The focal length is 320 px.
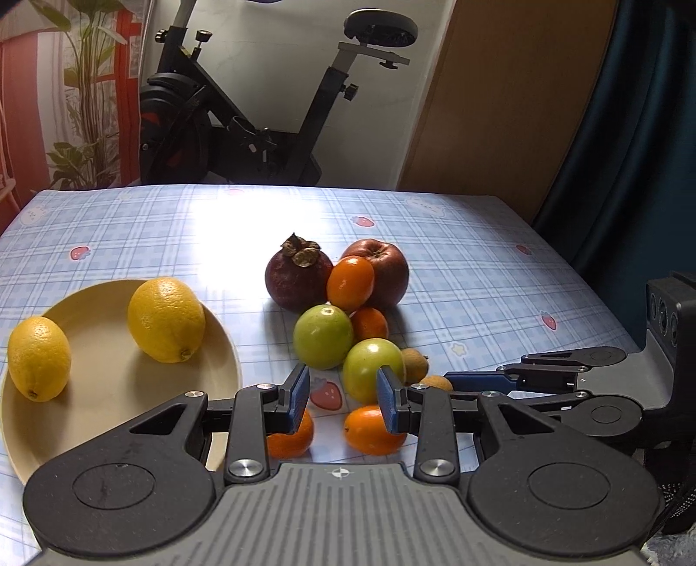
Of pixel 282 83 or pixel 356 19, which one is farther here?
pixel 282 83

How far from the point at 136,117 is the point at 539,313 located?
46.85 inches

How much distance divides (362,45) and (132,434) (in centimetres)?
98.3

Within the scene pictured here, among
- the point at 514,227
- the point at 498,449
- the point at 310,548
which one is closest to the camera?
the point at 310,548

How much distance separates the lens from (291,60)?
100.5 centimetres

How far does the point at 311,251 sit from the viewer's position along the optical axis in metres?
0.25

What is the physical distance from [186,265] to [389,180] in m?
1.14

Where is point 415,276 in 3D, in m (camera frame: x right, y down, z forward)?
(0.079, -0.019, 0.356)

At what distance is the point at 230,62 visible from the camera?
3.319 ft

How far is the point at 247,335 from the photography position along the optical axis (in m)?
0.26

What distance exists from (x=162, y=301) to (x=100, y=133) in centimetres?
90.5

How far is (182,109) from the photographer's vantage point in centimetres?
85.7

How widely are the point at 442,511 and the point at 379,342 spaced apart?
0.17 metres

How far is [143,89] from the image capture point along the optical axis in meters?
0.82

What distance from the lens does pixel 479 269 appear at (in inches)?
15.55

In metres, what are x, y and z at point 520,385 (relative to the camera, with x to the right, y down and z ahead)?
(0.129, 0.067, 0.207)

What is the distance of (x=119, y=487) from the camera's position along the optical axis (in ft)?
0.15

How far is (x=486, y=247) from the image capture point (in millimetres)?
442

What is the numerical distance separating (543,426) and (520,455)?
1.8 cm

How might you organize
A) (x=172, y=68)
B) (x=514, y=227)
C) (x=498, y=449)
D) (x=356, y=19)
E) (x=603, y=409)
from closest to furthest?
(x=498, y=449), (x=603, y=409), (x=514, y=227), (x=356, y=19), (x=172, y=68)

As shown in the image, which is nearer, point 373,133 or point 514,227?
point 514,227

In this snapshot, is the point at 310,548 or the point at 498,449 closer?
the point at 310,548

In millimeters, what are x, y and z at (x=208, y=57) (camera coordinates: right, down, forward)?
(-548, -956, 988)
